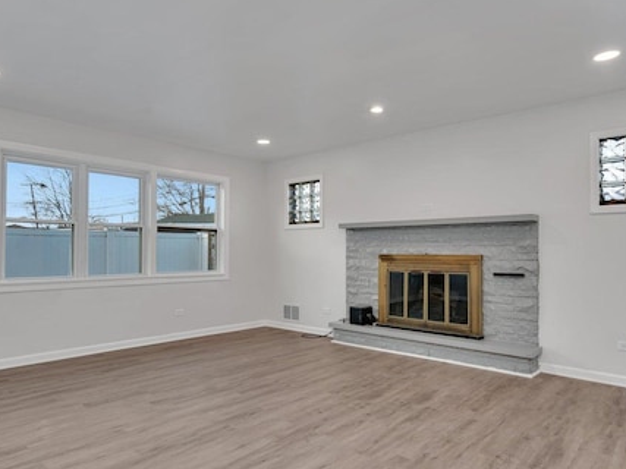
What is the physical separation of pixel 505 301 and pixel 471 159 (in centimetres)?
168

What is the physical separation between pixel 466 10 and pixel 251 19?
137cm

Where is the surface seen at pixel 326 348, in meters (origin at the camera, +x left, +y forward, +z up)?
(-0.16, 5.67, -1.47)

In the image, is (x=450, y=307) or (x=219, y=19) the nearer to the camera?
(x=219, y=19)

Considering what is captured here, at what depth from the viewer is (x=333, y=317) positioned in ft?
21.4

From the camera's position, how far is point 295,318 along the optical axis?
6.99m

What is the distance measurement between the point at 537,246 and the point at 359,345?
7.96 ft

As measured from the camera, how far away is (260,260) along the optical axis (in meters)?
7.27

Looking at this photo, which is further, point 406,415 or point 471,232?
point 471,232

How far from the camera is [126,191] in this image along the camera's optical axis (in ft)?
18.9

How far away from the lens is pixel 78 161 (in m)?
5.23

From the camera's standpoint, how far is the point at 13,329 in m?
4.59

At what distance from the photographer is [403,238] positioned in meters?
5.78

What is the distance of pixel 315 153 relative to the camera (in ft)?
22.3

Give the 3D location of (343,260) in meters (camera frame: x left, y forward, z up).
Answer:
(-0.44, 6.44, -0.38)

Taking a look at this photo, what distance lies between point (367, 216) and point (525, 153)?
2121 mm

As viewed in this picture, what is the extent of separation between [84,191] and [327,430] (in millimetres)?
4122

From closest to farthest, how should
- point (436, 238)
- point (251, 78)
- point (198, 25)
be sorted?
point (198, 25), point (251, 78), point (436, 238)

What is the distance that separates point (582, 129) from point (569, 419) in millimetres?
2802

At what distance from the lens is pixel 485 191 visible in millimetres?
5171

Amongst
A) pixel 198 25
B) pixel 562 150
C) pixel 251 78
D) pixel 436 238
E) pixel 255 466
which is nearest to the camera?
pixel 255 466

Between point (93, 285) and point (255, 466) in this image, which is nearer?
point (255, 466)

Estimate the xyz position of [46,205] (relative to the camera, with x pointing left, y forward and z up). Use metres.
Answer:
(3.11, 5.02, 0.33)
